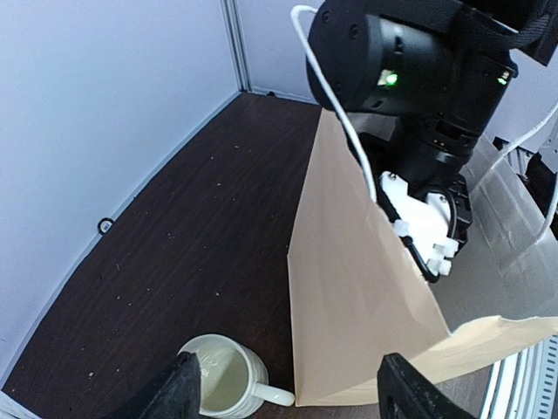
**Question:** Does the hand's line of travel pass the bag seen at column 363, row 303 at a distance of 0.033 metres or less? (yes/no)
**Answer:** No.

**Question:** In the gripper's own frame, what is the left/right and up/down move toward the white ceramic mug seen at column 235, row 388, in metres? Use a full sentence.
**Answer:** To line the gripper up with the white ceramic mug seen at column 235, row 388 in its own frame, it should move 0.066 metres to the left and 0.241 metres down.

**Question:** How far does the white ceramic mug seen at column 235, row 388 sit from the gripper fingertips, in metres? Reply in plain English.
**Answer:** Straight-line range from the fingertips to the white ceramic mug seen at column 235, row 388: 0.287 metres.

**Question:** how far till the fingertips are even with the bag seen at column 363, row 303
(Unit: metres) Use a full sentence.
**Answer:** The forward distance from the fingertips along the gripper's pointing direction to the bag seen at column 363, row 303 is 0.060 metres.

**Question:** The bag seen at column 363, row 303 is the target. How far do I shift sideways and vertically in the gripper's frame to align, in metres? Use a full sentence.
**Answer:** The alignment correction needed for the bag seen at column 363, row 303 in the gripper's own frame is 0.041 metres to the right and 0.021 metres down.

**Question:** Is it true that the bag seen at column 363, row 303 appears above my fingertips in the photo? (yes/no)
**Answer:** Yes.

